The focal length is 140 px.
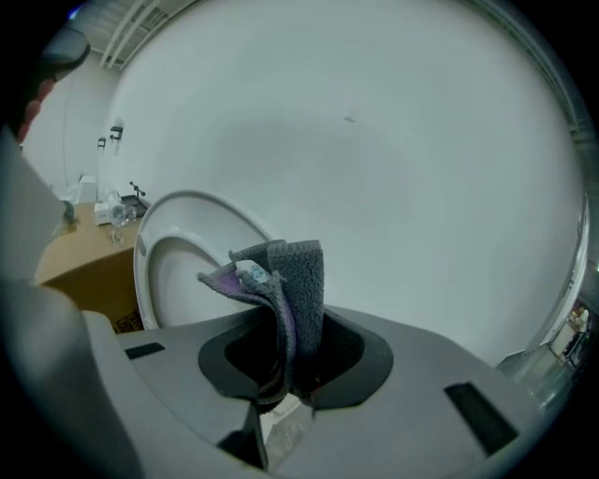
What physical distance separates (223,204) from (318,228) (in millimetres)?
210

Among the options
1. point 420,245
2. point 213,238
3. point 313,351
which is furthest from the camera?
point 420,245

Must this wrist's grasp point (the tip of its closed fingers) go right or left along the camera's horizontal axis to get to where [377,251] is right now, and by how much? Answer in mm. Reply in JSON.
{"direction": "right", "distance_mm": 176}

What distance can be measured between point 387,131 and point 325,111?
0.148 meters

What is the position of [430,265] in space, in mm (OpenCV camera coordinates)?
(316, 69, 268)

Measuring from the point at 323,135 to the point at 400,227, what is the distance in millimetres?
269

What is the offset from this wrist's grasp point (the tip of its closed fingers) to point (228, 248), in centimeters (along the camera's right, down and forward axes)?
(-6.2, -4.2, 2.1)

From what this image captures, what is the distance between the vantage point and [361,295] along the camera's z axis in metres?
0.296

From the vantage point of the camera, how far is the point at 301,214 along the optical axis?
30.2 cm

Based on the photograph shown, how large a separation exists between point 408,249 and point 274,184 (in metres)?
0.340

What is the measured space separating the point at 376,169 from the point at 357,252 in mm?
185

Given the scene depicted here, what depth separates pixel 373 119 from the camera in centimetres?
23.9

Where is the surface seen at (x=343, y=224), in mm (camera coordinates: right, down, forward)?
(93, -26, 293)

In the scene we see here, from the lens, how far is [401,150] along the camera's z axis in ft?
0.797

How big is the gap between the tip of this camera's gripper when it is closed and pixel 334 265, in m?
0.212

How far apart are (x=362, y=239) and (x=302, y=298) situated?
0.827 feet

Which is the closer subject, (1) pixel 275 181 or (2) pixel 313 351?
(2) pixel 313 351

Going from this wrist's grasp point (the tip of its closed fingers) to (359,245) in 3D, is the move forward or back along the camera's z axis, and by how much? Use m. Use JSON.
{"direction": "forward", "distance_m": 0.184}

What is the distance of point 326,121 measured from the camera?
0.262m

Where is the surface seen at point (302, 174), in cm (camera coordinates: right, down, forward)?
(0.5, -13.8, 29.5)

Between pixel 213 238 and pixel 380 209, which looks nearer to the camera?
pixel 213 238

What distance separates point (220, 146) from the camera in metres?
0.294

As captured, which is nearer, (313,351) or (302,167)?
(313,351)

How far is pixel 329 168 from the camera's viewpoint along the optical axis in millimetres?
286

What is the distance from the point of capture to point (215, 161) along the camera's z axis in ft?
0.993

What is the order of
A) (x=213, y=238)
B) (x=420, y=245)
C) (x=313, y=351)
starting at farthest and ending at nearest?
(x=420, y=245), (x=213, y=238), (x=313, y=351)

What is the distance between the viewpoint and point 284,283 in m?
0.077
